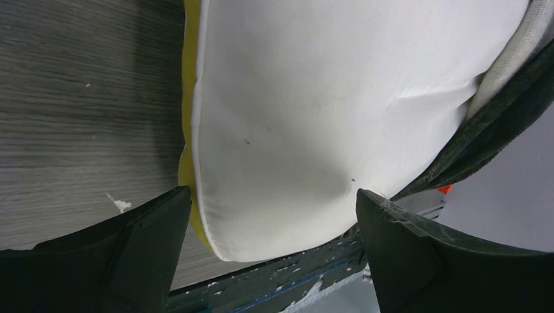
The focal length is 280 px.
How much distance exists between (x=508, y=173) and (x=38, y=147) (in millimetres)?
869

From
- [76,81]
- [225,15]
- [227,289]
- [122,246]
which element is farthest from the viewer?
[227,289]

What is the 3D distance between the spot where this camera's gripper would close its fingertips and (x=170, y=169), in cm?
9.0

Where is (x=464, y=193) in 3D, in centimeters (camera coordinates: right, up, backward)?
(50.2, -9.4, -75.0)

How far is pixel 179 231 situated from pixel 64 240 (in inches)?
2.25

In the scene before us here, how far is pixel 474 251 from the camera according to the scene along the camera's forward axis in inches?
2.37

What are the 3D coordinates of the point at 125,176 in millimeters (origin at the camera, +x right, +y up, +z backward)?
(-99, -12, -183)

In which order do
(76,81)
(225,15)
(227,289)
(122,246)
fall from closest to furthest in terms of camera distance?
(122,246), (225,15), (76,81), (227,289)

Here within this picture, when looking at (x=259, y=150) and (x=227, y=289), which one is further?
(x=227, y=289)

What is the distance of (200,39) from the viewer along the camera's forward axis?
0.116 m

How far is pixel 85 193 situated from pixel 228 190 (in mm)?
93

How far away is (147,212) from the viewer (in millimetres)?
101

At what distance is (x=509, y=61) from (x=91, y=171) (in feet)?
1.078

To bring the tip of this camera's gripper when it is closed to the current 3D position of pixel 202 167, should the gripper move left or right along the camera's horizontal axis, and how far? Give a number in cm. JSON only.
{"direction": "left", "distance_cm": 3.5}

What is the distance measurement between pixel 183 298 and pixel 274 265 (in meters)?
0.118

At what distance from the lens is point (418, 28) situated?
0.547ft

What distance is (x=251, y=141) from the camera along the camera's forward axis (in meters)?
0.144

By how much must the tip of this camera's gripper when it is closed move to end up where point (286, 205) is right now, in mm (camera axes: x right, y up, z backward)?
(8, -11, -22)

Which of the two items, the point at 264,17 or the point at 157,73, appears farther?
the point at 157,73

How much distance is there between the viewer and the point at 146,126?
0.580 feet

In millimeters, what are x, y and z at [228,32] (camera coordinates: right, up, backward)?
(-20, 53, -118)

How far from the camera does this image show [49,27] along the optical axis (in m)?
0.129

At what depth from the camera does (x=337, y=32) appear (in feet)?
0.453

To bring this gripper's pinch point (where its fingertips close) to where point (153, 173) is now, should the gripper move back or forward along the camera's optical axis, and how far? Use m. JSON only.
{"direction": "forward", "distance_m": 0.044}

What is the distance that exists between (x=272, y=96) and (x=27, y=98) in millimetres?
119

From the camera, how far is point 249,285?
1.094 ft

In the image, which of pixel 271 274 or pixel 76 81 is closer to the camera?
pixel 76 81
